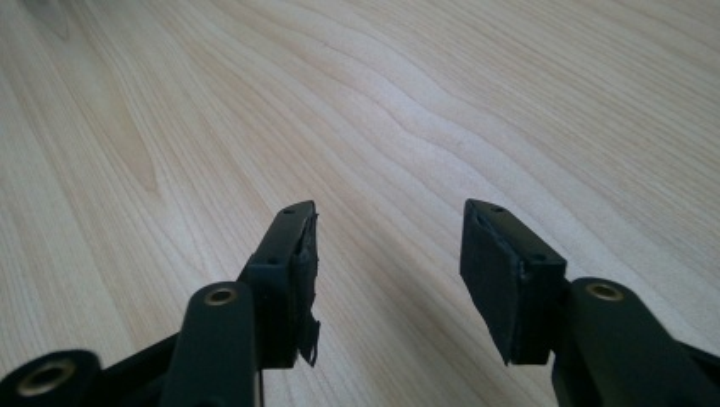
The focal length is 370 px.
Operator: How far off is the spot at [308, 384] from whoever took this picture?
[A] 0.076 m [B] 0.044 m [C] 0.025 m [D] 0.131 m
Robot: D
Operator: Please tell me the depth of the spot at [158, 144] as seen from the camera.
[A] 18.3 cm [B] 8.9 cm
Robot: A
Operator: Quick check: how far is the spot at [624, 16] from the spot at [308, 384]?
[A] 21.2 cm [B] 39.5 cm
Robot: A
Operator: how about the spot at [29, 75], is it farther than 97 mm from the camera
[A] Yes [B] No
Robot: A
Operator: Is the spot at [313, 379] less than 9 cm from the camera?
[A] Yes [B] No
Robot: B
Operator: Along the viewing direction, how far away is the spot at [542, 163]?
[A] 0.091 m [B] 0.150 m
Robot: B
